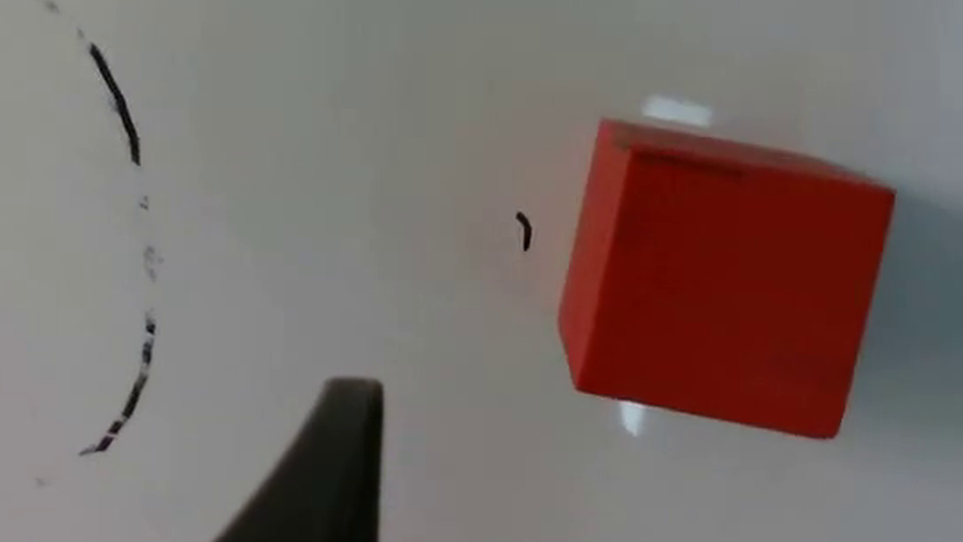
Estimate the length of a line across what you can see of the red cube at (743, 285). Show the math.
True size ~ 6.3 cm
Opposite edges: (573, 248), (867, 312)
Apparent size = sqrt((867 - 573)**2 + (312 - 248)**2) = 301 px
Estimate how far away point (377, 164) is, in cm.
25.5
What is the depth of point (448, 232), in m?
0.26
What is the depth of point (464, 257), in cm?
25.5
